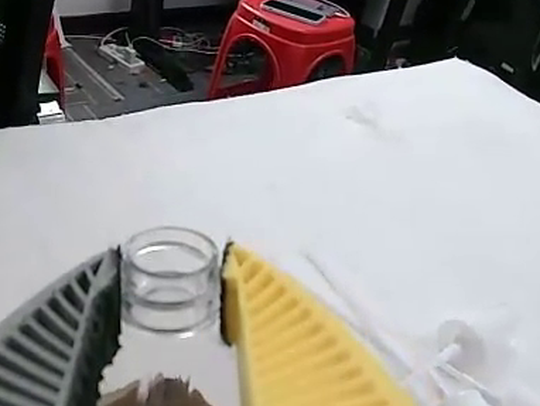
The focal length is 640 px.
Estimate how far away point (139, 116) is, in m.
0.392
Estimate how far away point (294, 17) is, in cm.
145.9
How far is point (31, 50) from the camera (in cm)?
50.6
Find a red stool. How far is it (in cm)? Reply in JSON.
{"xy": [304, 48], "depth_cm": 141.7}
